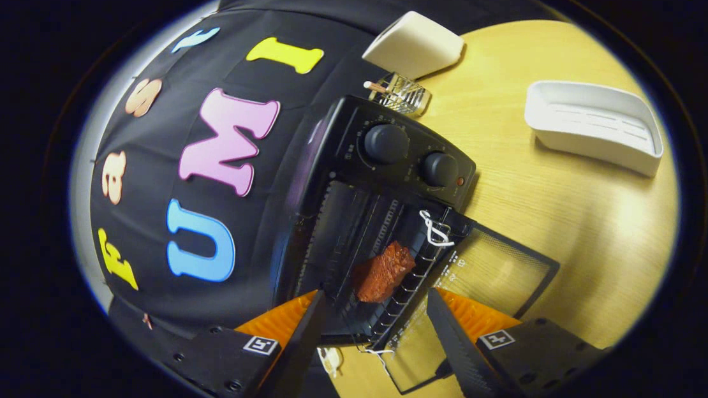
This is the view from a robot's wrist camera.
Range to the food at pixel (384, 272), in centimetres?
22.7 centimetres
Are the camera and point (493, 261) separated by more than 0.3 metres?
no
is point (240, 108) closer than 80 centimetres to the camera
yes
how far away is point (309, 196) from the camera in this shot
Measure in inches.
6.0 inches
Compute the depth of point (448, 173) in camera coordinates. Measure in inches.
6.5 inches
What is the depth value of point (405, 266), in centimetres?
20.6 centimetres
